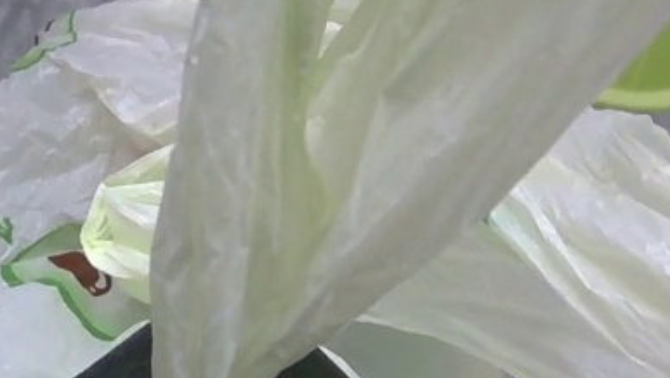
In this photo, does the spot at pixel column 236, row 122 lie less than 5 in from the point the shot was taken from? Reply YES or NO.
YES
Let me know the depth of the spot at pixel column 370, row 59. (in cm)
8.7 cm
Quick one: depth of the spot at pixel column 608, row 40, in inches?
3.4 in
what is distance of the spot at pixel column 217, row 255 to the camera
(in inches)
3.2 in
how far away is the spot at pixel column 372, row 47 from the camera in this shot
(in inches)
3.4 in
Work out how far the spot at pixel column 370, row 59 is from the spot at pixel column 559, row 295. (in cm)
11.5 cm
